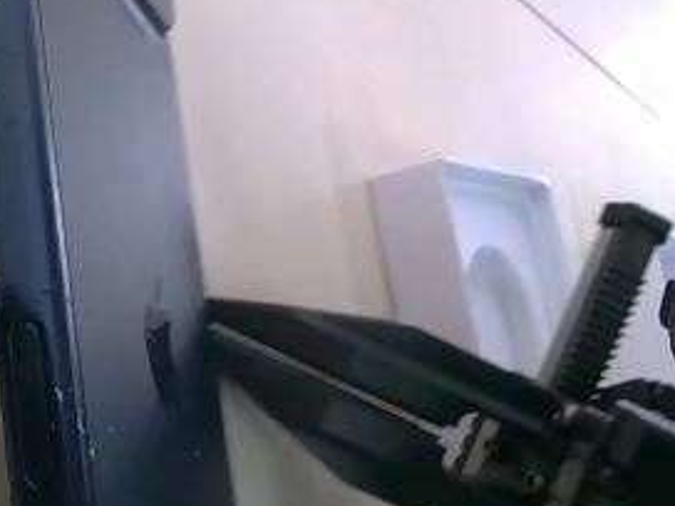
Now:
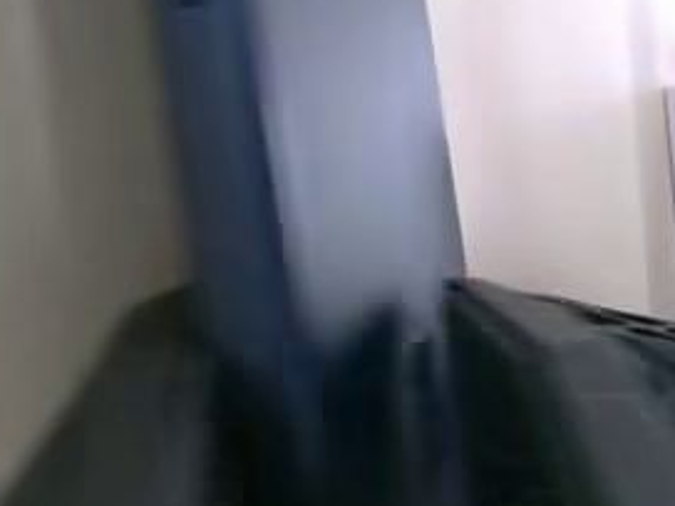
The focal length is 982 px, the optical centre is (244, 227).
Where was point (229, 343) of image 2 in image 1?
moved
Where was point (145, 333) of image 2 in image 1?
on the gripper
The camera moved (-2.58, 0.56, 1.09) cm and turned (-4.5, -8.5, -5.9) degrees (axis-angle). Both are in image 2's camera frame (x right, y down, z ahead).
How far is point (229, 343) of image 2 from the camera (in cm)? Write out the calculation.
In image 1: it moved, so can't triangulate
Estimated depth ≈ 7.5 cm
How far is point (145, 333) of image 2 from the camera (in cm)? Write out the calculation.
In image 1: it moves with the camera, so can't triangulate
Estimated depth ≈ 8.1 cm
